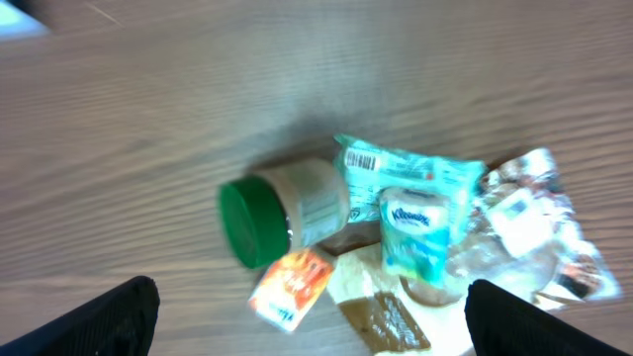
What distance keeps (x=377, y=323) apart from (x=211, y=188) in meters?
0.196

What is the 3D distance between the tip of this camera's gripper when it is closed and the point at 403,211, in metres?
0.152

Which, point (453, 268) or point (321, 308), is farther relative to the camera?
point (321, 308)

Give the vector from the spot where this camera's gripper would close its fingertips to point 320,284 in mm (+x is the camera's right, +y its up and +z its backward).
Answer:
(6, -58, -183)

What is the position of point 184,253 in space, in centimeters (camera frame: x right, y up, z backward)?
(-12.2, -7.3, -30.2)

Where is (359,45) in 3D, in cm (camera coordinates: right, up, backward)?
(3.9, 11.0, -27.1)

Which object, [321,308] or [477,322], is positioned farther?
[321,308]

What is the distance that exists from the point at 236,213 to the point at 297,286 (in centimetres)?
10.8

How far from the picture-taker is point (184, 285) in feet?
1.010

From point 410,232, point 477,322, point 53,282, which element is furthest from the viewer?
point 53,282

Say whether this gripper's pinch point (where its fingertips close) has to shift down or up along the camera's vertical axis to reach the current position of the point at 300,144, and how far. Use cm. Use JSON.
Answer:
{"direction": "up", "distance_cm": 6.3}

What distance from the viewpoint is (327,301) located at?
309 mm

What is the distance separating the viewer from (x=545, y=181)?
10.17 inches

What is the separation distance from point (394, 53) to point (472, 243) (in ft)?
0.572

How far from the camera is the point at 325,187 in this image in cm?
23.2

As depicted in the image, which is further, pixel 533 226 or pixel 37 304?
pixel 37 304

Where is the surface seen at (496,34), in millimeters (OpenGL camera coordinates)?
(153, 120, -268)

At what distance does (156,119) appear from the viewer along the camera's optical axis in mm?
283

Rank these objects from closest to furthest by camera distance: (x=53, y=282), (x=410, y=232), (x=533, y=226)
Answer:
(x=410, y=232) < (x=533, y=226) < (x=53, y=282)

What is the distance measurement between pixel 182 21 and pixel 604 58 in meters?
0.359

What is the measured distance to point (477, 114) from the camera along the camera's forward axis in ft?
0.914

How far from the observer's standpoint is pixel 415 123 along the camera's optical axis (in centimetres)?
28.0

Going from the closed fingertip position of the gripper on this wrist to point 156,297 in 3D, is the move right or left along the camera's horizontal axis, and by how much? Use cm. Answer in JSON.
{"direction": "left", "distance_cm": 4.8}

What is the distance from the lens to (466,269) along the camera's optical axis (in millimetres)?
276

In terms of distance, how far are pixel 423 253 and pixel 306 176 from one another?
104 millimetres

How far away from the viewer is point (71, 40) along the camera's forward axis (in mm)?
272

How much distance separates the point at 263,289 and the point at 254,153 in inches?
4.74
